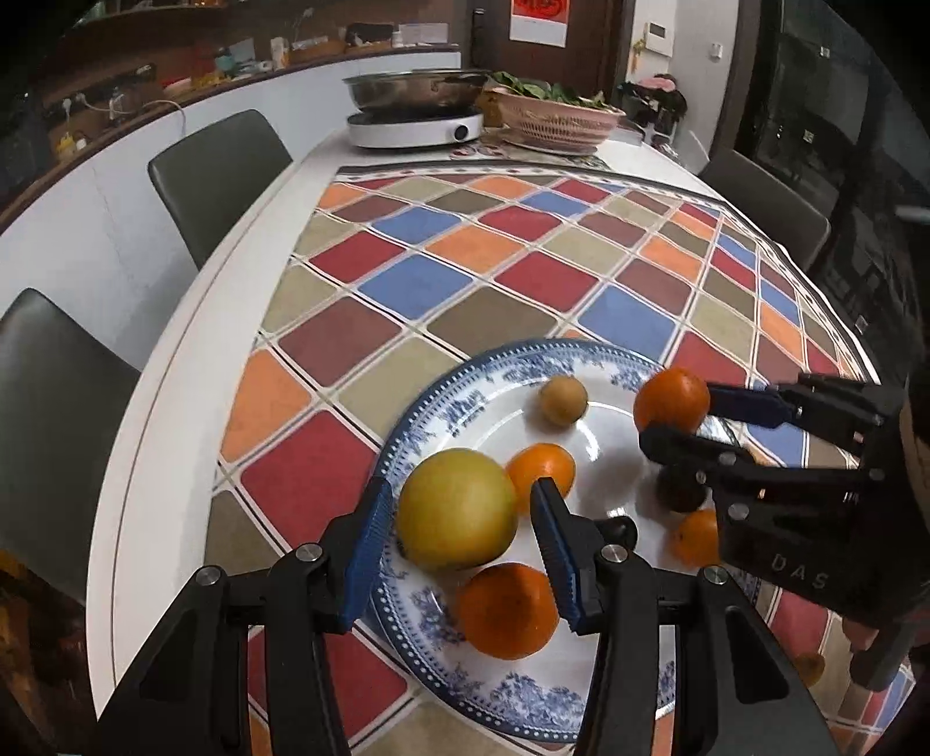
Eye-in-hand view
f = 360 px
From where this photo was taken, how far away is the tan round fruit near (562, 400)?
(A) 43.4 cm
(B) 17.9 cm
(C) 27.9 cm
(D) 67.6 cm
B
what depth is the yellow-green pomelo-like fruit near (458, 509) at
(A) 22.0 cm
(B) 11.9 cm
B
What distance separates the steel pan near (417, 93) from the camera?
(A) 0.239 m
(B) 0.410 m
B
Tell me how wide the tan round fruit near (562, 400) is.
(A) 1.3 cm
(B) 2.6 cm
B
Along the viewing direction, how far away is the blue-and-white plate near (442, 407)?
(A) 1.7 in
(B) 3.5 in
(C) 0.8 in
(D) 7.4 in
D
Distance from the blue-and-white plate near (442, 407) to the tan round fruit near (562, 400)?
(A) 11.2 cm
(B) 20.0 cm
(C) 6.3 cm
C
